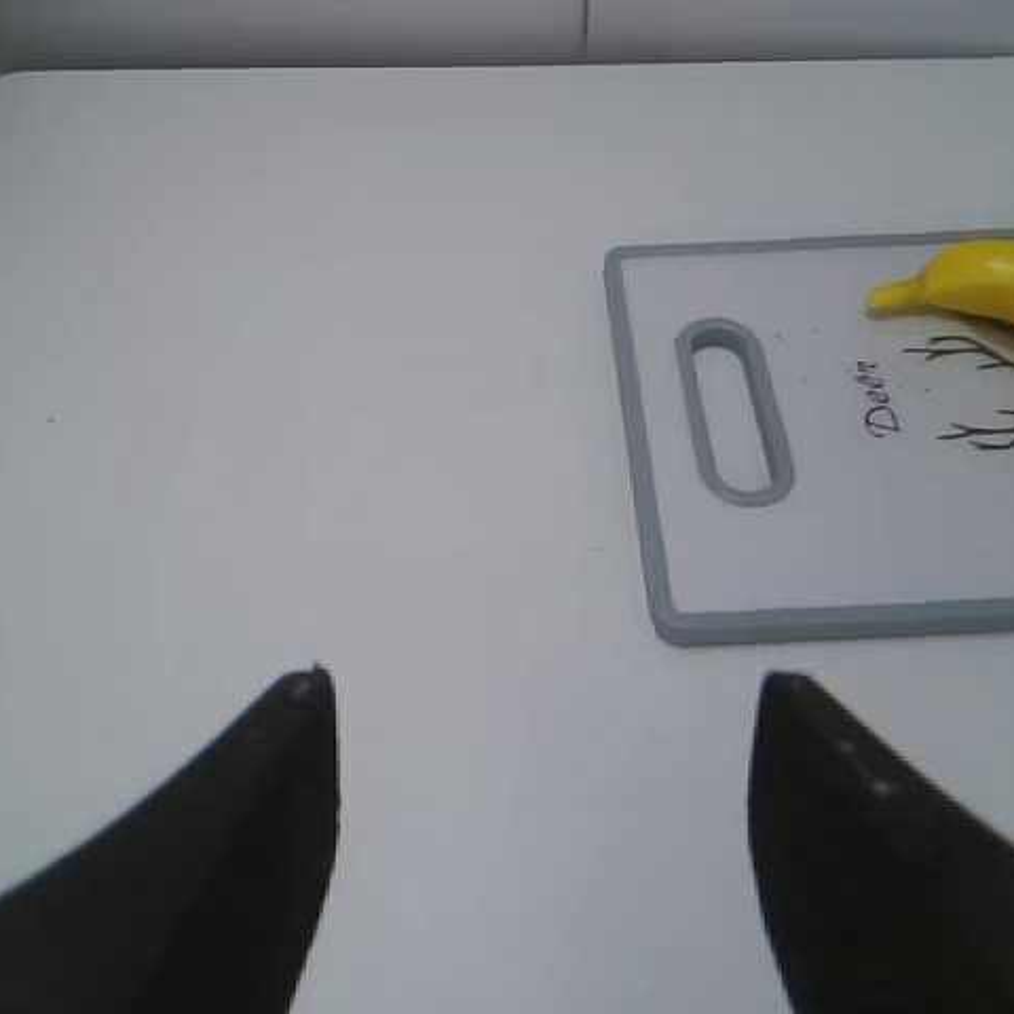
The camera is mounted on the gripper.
Suppose a sheet of paper hides the photo's left half. Would most of the grey handle be hidden?
(A) yes (B) no
B
If the image is split into two equal columns numbered 0 and 1 from the left, which holds the cutting board at column 850, row 476, column 0 or column 1?
(A) column 1 (B) column 0
A
